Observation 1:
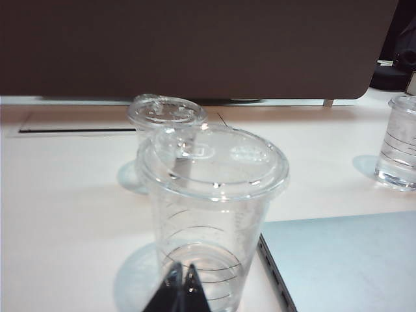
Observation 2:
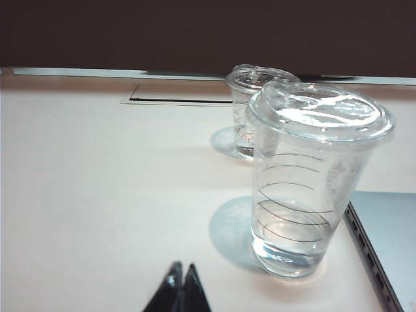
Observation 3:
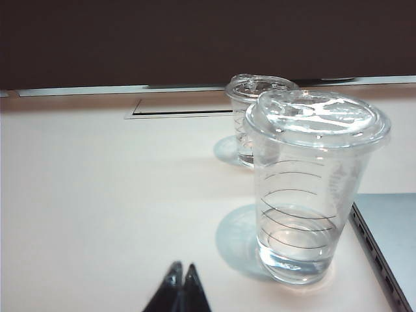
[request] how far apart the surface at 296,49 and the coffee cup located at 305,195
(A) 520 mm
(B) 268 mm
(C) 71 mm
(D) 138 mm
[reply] (A) 520 mm
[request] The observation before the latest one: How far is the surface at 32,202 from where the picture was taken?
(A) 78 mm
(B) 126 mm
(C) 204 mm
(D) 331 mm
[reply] (D) 331 mm
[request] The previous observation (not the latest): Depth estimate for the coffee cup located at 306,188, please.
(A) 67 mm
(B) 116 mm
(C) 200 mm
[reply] (C) 200 mm
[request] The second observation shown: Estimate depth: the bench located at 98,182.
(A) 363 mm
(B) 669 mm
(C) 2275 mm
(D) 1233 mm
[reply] (A) 363 mm
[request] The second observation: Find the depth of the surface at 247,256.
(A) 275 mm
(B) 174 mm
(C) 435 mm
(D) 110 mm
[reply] (A) 275 mm
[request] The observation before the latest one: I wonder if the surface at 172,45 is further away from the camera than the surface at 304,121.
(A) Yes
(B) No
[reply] (A) Yes
